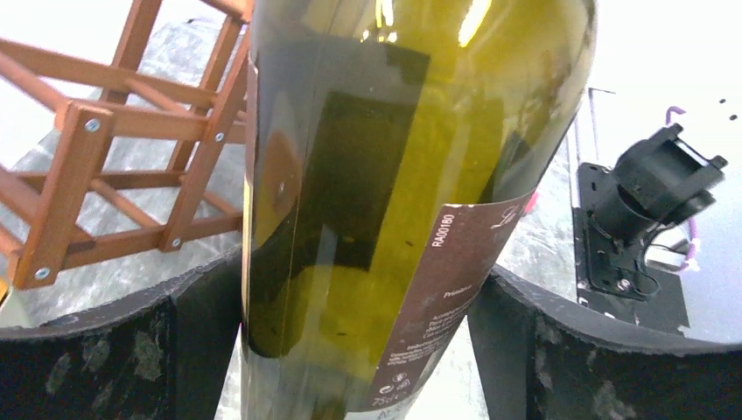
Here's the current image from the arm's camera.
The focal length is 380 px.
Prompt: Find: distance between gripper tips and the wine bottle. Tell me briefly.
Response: It measures 9.4 cm.

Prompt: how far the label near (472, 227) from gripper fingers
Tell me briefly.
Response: approx 7.8 cm

